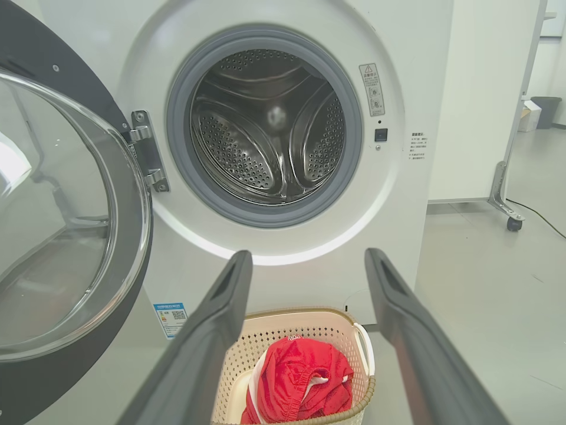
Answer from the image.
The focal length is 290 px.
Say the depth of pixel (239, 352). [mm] 555 mm
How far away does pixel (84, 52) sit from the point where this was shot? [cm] 41.5 cm
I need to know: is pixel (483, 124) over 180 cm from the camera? No
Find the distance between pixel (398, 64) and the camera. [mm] 405 mm
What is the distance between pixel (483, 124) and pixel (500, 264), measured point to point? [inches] 20.0 in
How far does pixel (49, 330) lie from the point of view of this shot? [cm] 31.3 cm
